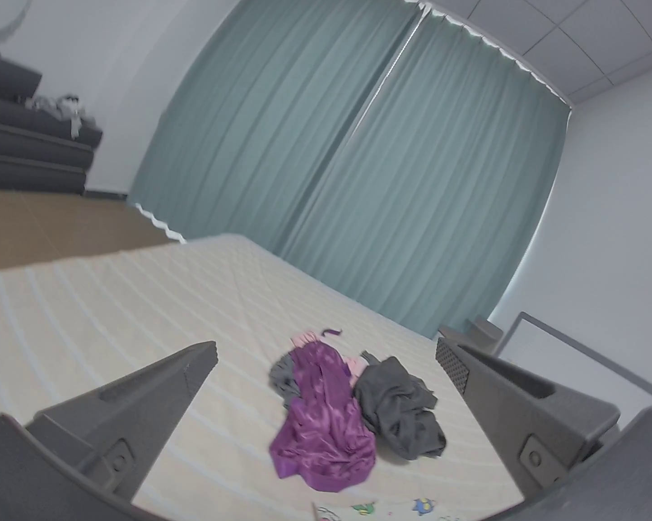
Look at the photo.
Query: What's the range from the camera to the surface at (318, 29)?
A. 3.0 metres
B. 1.4 metres
Result: B
Query: Estimate how far from the lens the surface at (313, 190) is.
A. 5.8 metres
B. 2.5 metres
C. 3.8 metres
D. 1.6 metres
Result: D
Query: Camera-to-surface at (307, 71) range?
A. 0.5 metres
B. 0.3 metres
C. 0.9 metres
D. 1.4 metres
Result: D
Query: what is distance of the surface at (509, 150) to the camera
A. 0.3 metres
B. 3.0 metres
C. 0.7 metres
D. 1.4 metres
Result: D
Query: Depth of the surface at (251, 215) from the viewer?
A. 3.4 metres
B. 1.7 metres
Result: B
